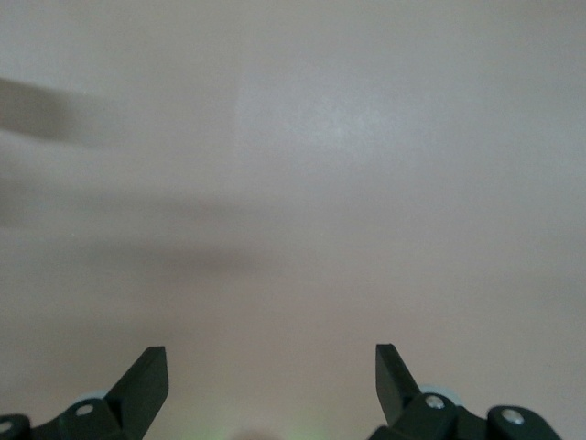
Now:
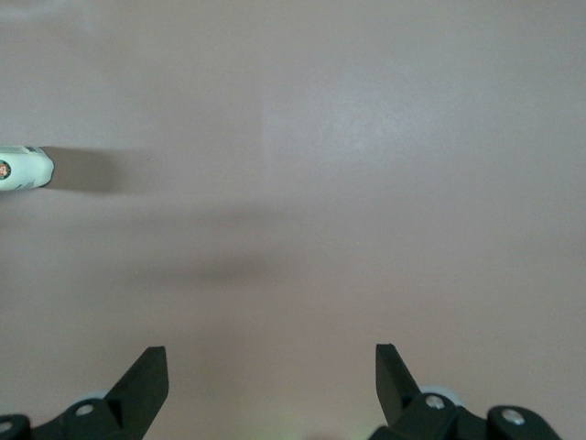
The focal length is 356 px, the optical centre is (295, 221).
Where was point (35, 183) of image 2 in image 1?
out of view
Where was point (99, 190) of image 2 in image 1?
[40, 135]
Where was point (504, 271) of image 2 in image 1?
[464, 282]
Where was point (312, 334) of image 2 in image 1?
[261, 324]
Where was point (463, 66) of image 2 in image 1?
[454, 67]
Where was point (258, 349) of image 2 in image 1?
[201, 335]
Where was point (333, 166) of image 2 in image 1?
[308, 149]
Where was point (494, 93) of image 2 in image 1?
[480, 101]
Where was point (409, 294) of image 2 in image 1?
[367, 294]
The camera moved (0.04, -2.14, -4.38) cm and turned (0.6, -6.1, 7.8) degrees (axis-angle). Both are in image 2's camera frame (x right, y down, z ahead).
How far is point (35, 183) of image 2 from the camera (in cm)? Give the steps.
In image 1: out of view, so can't triangulate
Depth ≈ 57.0 cm
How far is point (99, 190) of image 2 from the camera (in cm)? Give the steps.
In image 1: (40, 135)
Lens distortion: small
Corrected for the turn = (40, 135) rotated by (-0.6, 6.1, -7.8) degrees = (86, 175)
Parallax in y = 175 - 190 = -15 px
Pixels from centre = 175 - 221 = -46 px
Depth = (focal length * move down - pixels from centre * move ahead) / parallax = (356 * (-2.14) - (-46) * (-4.38)) / (-15) = (-761.84 - 201.48) / (-15) = -963.32 / (-15) = 64.2 cm
